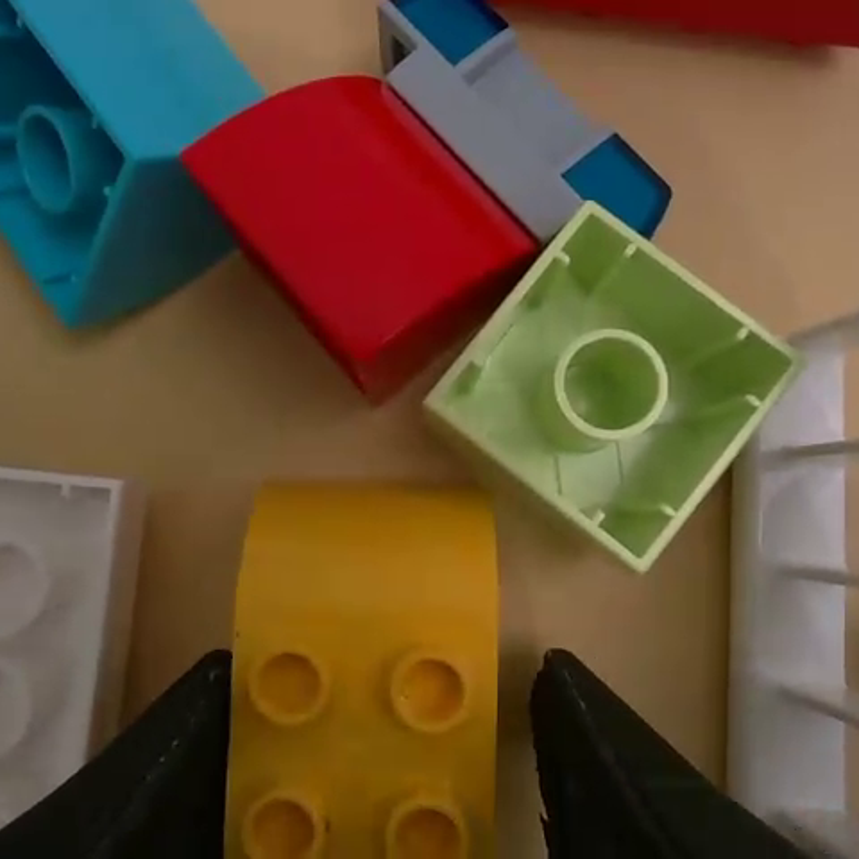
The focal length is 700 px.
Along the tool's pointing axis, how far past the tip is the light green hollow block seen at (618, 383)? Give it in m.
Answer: 0.012 m
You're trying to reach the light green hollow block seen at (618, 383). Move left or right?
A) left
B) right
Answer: B) right
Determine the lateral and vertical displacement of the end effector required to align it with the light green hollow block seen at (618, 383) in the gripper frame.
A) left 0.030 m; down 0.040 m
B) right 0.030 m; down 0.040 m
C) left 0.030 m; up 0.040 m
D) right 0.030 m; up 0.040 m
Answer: D) right 0.030 m; up 0.040 m
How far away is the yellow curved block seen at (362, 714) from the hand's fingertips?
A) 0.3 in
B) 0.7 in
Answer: B) 0.7 in
